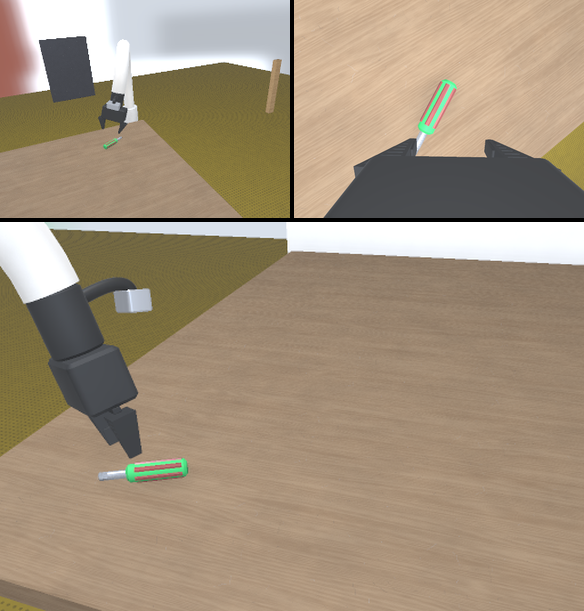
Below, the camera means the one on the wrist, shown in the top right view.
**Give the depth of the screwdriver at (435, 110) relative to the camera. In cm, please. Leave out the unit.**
16.6

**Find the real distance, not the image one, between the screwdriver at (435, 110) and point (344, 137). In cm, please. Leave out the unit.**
10.9

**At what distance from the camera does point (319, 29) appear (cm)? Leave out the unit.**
14.7

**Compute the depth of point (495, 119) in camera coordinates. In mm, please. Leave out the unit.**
214

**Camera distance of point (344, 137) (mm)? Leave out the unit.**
167

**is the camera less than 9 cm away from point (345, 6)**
no

